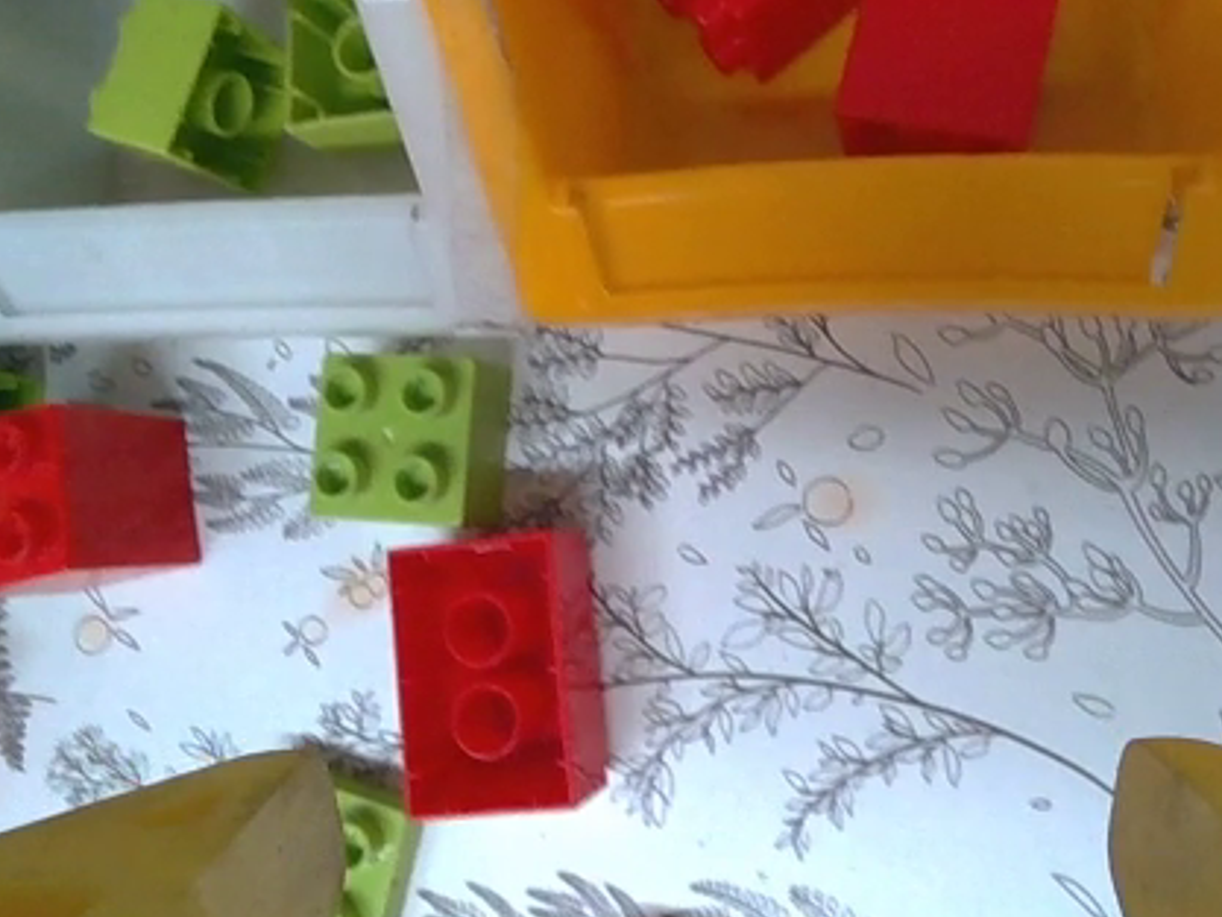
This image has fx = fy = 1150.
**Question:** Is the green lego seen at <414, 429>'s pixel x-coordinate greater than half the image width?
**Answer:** No.

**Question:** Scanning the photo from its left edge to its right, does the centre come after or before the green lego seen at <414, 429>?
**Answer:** After.

